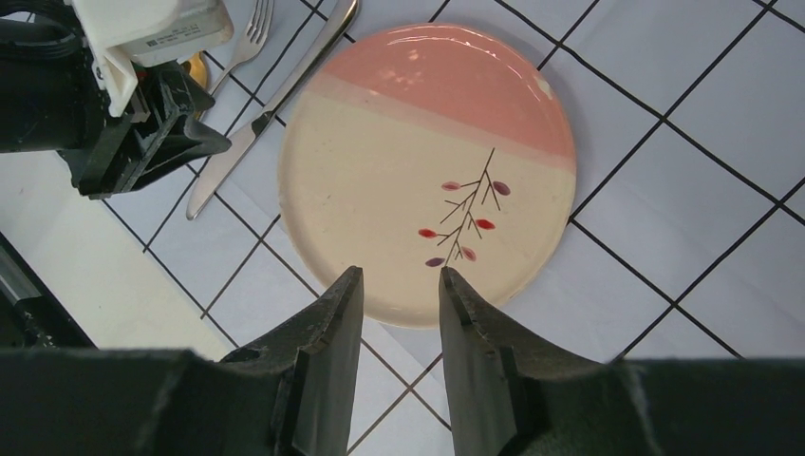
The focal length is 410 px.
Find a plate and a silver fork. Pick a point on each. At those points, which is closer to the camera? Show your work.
Plate: at (426, 171), depth ≈ 28.7 cm
Silver fork: at (255, 33), depth ≈ 32.6 cm
Compare the depths: 28.7 < 32.6
Closer: plate
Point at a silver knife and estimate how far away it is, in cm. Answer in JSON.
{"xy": [202, 189], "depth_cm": 34.3}
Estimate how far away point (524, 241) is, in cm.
27.1
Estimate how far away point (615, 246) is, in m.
0.262
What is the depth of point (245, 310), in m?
0.335
